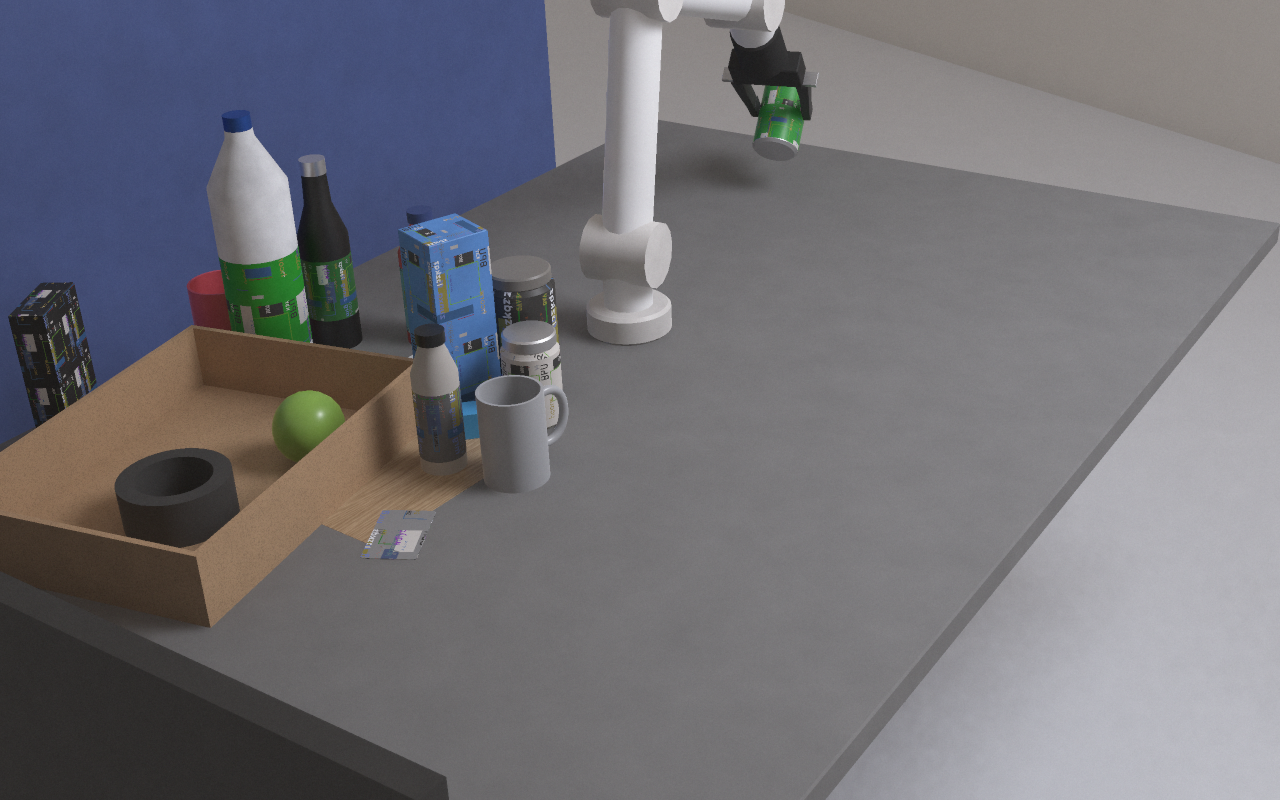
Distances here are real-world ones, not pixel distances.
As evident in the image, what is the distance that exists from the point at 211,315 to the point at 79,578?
470 millimetres

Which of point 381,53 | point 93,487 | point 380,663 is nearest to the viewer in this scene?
point 380,663

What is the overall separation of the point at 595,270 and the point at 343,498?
0.445m

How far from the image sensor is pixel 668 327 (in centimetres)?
188.4

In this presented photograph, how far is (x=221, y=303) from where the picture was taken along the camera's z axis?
5.957 feet

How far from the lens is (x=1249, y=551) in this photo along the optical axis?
2.783 metres

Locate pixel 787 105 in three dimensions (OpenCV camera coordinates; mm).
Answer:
(209, -418, 2242)

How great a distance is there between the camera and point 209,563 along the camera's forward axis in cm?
137.7

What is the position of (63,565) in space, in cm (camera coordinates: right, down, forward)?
(-52.2, 15.0, 143.1)

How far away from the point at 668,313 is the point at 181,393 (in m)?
0.567

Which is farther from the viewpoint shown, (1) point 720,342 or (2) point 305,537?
(1) point 720,342

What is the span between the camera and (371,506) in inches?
61.59

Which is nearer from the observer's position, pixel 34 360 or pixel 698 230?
pixel 34 360

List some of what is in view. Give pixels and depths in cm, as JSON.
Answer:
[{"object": "bottle", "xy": [256, 237], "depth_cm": 171.8}, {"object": "can", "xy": [779, 124], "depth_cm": 223.3}]

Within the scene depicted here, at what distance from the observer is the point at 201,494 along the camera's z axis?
1498mm

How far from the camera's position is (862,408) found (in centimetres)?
170.4

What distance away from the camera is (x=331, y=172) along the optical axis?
92.64 inches

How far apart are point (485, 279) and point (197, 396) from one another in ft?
1.243
